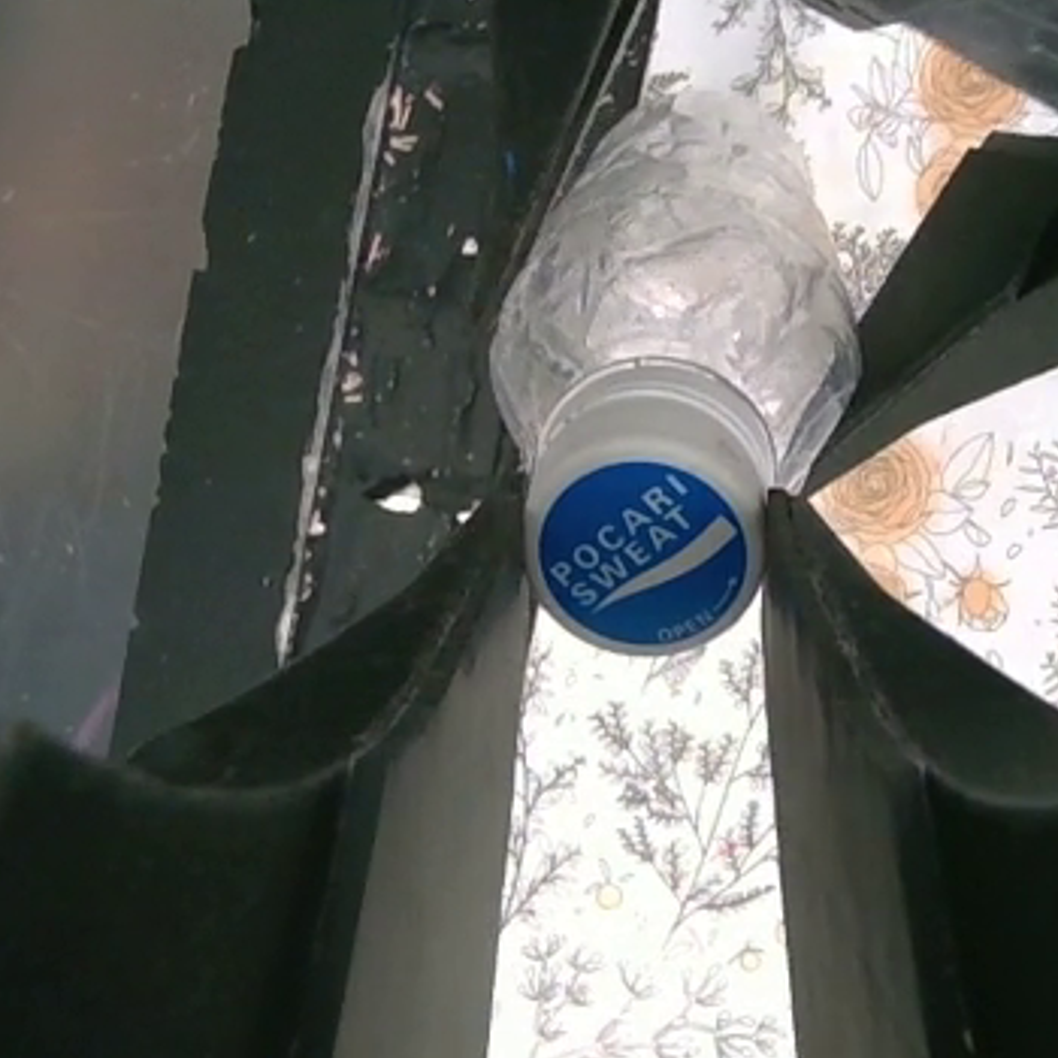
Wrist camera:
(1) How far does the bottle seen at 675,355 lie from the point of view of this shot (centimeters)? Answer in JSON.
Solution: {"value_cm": 16.8}
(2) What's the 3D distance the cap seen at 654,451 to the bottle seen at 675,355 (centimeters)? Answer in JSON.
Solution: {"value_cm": 3.4}
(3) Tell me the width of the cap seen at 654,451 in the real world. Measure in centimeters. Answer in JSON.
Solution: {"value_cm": 2.8}
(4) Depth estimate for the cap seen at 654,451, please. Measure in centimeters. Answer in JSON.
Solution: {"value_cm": 13.7}
